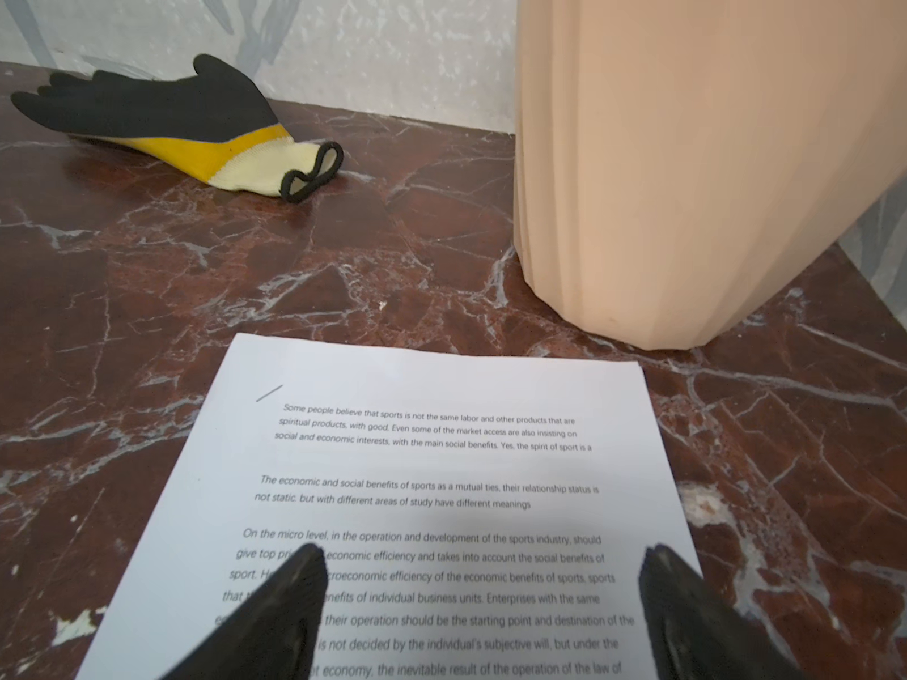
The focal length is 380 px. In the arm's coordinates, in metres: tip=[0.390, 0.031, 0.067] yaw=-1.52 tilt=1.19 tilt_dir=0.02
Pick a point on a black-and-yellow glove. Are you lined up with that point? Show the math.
Black-and-yellow glove: at (200, 121)
Where the gripper would land if lowered vertically: (470, 608)
Gap right in the image ≈ -0.206 m
Gap up in the image ≈ 0.272 m
Image right, in the arm's axes = (cos(yaw), sin(yaw)) = (cos(-1.52), sin(-1.52)) = (0.051, -0.999)
Image up, in the arm's axes = (-sin(yaw), cos(yaw)) = (0.999, 0.051)
Move = gap right * image right + gap up * image up = -0.206 * (0.051, -0.999) + 0.272 * (0.999, 0.051) = (0.261, 0.220) m
Goal = tip + move = (0.390, 0.031) + (0.261, 0.220) = (0.651, 0.251) m
Distance to move = sqrt(0.261^2 + 0.220^2) = 0.341 m
Lined up (within 0.02 m)? 0.341 >= 0.02, so no
